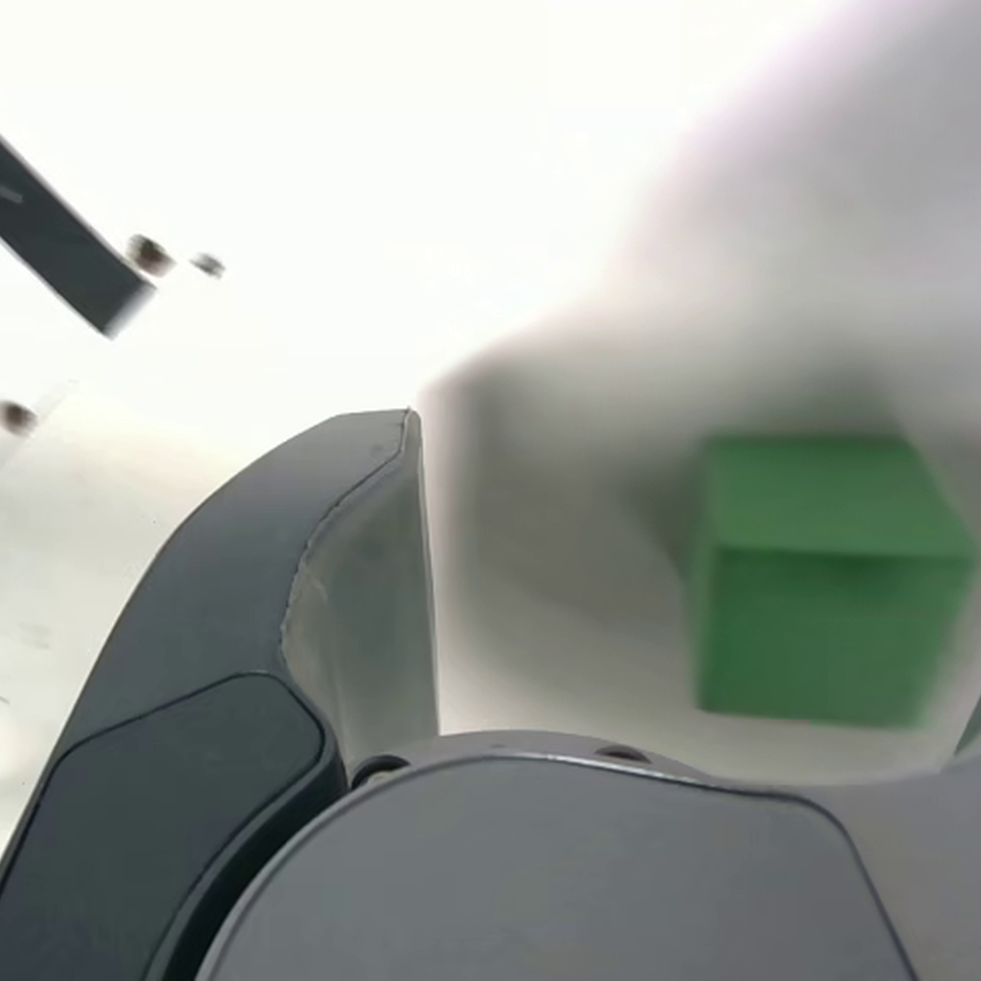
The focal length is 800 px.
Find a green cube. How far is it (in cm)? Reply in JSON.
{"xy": [836, 556], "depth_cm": 12.9}
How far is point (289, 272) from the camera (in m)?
0.167
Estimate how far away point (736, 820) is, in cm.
5.4
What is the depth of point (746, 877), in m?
0.051
